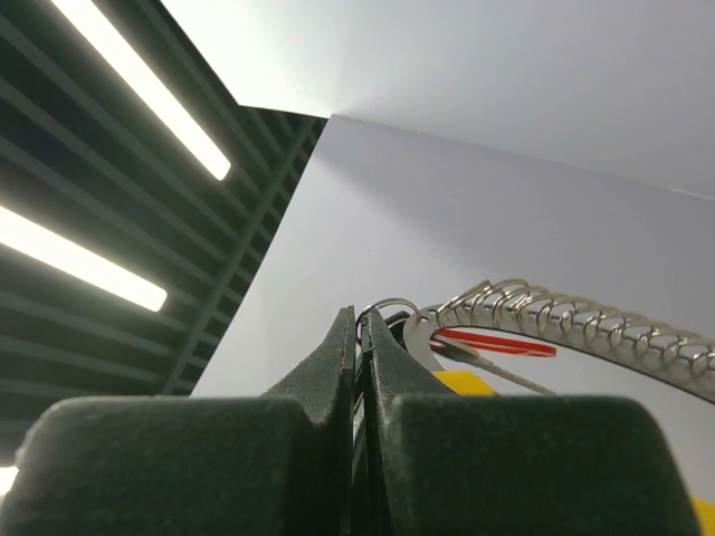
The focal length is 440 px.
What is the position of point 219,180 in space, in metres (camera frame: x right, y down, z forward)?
(-0.744, -0.478, 2.236)

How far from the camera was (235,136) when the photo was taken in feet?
7.386

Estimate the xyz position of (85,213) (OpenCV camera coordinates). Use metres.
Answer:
(-1.076, -0.231, 1.670)

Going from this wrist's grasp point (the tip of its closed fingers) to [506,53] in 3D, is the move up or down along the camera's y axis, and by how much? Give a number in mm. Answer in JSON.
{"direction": "up", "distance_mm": 347}

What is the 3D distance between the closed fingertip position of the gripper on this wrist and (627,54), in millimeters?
642

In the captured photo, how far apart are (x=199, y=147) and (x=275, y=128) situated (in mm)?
580

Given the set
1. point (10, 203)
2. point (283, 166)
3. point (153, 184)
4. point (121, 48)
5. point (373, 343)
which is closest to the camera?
point (373, 343)

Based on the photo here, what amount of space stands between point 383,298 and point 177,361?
1.897 meters

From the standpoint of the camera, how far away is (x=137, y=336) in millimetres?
2084

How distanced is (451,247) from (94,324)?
5.505 ft

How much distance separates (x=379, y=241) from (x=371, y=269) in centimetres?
6.0

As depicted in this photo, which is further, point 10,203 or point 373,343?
point 10,203

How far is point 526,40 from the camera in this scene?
621 millimetres

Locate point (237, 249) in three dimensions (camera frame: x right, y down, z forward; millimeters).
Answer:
(-732, -139, 2517)

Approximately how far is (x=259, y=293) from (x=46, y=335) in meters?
1.301

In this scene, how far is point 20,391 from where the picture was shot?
167.5cm

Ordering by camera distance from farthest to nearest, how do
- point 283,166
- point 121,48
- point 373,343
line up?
1. point 283,166
2. point 121,48
3. point 373,343

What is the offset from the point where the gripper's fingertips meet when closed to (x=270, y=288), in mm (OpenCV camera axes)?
(-195, 15, 764)

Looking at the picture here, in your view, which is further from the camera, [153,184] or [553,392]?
[153,184]

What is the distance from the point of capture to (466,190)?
2.873ft

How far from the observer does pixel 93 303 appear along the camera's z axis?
5.979 feet

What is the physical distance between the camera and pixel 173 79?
1844mm

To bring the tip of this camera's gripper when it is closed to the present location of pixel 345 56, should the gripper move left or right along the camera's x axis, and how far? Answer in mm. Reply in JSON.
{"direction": "left", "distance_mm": 34}

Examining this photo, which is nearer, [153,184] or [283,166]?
[153,184]

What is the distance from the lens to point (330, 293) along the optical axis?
34.60 inches

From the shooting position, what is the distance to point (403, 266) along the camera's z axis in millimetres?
858

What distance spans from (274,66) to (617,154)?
0.682 meters
